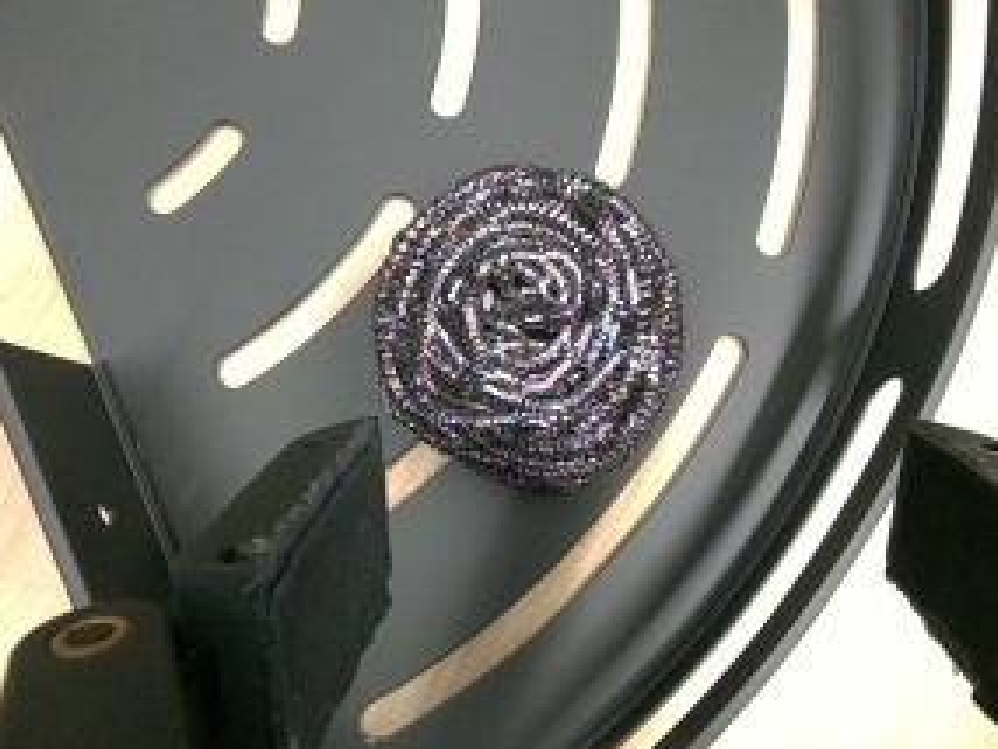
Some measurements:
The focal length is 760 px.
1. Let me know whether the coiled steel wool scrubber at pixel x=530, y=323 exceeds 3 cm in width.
Yes.
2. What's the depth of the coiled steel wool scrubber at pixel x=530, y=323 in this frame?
It's about 0.129 m away.
